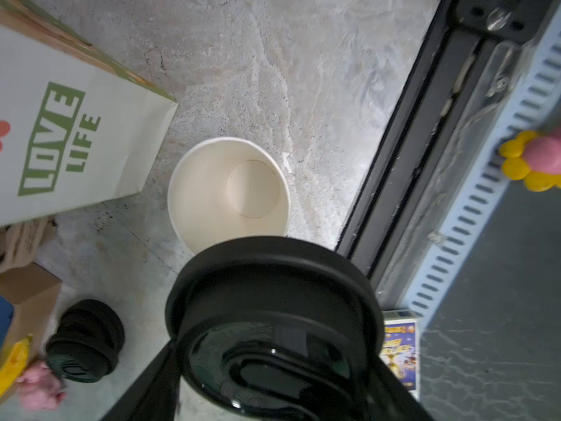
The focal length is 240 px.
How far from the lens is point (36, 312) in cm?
28.3

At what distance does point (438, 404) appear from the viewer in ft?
0.979

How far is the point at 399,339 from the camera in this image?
0.263m

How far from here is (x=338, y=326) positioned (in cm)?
7.0

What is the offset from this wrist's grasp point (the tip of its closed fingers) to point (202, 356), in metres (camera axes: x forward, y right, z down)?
(-0.013, -0.020, -0.005)

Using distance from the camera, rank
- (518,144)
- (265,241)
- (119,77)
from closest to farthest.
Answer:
(265,241) → (119,77) → (518,144)

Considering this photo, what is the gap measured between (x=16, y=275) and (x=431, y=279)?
1.647ft

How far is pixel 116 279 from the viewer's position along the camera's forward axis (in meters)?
0.299

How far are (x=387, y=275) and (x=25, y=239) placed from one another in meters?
0.394

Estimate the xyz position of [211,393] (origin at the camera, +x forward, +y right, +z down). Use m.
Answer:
(0.090, -0.027, 0.068)

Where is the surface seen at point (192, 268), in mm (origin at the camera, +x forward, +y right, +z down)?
(78, -30, 19)

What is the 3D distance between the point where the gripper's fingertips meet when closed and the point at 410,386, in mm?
271

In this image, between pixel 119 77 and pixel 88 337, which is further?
pixel 88 337

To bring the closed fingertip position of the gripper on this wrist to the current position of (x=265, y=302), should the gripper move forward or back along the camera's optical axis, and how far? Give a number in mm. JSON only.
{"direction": "back", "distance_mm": 25}

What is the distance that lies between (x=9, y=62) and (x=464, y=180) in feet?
1.139

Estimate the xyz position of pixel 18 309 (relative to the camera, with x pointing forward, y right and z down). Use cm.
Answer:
(25.2, -30.9, 10.9)

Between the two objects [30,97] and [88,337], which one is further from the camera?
[88,337]

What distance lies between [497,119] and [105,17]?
406 mm

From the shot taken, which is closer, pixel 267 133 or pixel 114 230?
pixel 267 133

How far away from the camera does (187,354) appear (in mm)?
77

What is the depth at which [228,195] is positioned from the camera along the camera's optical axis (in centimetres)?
27.0

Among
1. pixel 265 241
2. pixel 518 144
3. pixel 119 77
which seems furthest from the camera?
pixel 518 144

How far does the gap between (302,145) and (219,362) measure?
0.215 m

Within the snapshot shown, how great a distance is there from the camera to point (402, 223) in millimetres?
264

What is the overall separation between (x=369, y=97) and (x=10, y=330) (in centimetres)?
47.3

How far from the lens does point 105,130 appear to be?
178mm

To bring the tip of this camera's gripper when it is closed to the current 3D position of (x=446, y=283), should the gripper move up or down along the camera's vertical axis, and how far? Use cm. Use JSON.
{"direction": "down", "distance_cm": 2.2}
